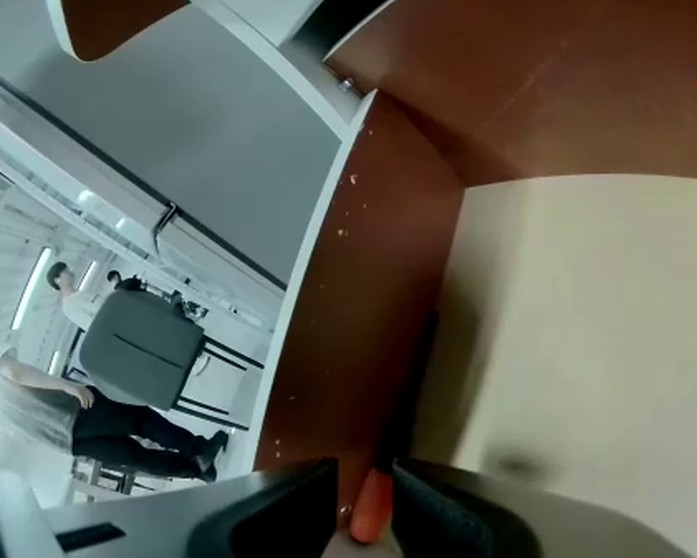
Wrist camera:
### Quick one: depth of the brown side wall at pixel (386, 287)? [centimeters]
13.3

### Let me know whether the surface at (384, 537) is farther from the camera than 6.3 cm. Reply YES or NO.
YES.

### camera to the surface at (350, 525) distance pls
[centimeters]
11.4

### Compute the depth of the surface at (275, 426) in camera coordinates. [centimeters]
9.8

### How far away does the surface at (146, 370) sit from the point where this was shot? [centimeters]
78.1

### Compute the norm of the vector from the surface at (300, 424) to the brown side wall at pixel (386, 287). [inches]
3.3

